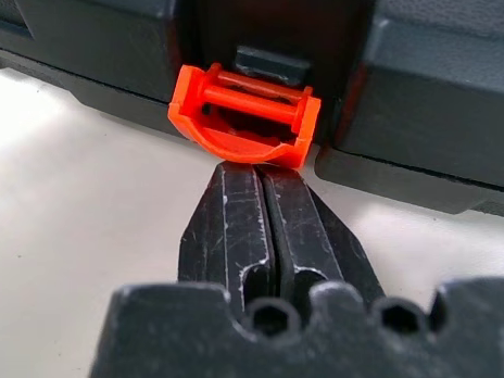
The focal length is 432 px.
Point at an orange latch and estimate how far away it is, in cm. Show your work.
Location: (249, 114)
Opposite edges: (172, 98), (313, 135)
Size in the image = sqrt((313 - 172)^2 + (135 - 98)^2) = 146 px
True size ≈ 2.7 cm
Distance = focal length * true size / size in the image = 432 * 2.7 / 146 = 8.0 cm
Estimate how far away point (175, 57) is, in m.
0.085
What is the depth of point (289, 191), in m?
0.080
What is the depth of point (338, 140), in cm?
8.7
